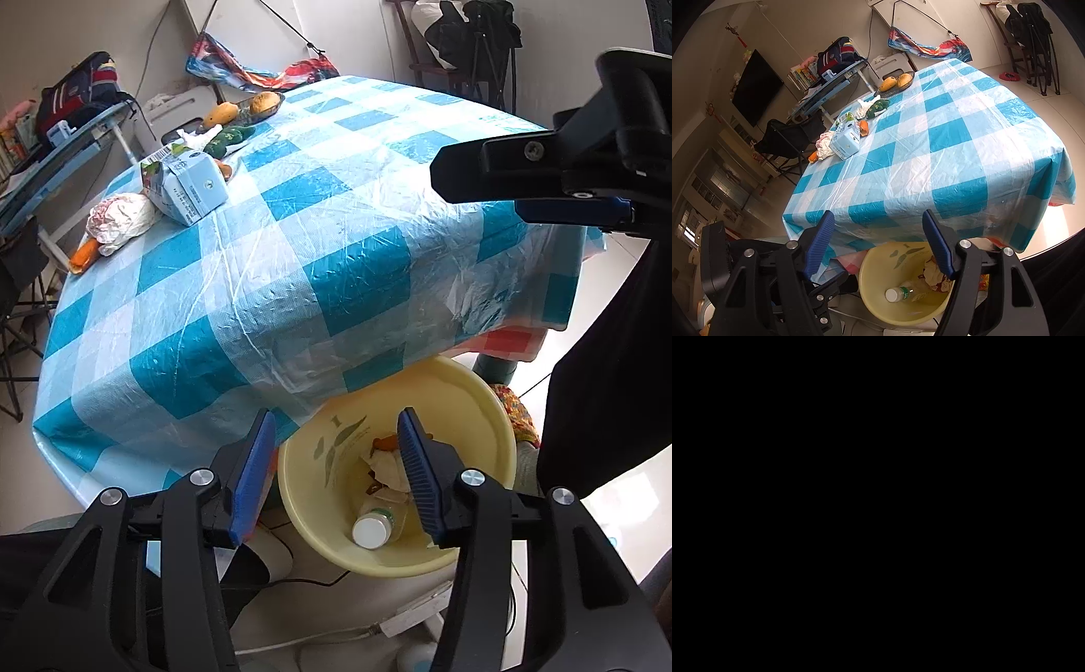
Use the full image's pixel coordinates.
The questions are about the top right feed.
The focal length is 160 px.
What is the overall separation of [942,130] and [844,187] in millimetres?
167

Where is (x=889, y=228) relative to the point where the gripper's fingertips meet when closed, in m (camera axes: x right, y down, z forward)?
(0.014, 0.039, 0.080)

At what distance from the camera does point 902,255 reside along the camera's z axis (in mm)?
399

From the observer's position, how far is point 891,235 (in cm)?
23.9

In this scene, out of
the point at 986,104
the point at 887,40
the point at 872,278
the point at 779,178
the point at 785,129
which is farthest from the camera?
the point at 779,178

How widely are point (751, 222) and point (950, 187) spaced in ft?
11.359

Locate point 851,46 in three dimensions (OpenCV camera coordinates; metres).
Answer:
(-0.213, -0.987, 0.927)

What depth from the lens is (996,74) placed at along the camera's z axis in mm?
903

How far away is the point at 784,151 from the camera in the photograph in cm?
112.1

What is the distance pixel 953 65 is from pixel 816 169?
1.569 feet

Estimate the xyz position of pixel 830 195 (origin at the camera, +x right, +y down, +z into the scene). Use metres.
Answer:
(-0.076, 0.036, 0.245)

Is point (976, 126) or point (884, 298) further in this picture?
point (884, 298)

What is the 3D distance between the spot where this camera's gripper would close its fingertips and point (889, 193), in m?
0.052

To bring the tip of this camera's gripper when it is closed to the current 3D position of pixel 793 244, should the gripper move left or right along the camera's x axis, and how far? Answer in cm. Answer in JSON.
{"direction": "left", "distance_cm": 4.7}

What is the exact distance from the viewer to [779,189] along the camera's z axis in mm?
2072

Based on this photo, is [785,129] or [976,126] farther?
[785,129]

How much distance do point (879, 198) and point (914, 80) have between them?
403mm

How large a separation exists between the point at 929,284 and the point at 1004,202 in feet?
1.253

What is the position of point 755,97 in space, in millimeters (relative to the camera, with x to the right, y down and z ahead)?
(-1768, -1100, 1574)

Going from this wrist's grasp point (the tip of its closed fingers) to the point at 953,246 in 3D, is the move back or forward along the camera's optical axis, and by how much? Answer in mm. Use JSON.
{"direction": "back", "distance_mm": 57}

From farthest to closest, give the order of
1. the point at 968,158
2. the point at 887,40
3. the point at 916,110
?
the point at 887,40, the point at 916,110, the point at 968,158

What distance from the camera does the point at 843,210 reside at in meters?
0.207

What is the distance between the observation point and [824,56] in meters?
0.961

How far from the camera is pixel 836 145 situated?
0.280 metres

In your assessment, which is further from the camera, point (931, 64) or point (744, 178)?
point (744, 178)

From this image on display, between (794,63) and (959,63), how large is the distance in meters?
1.785

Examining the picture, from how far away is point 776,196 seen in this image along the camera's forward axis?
2.001 metres
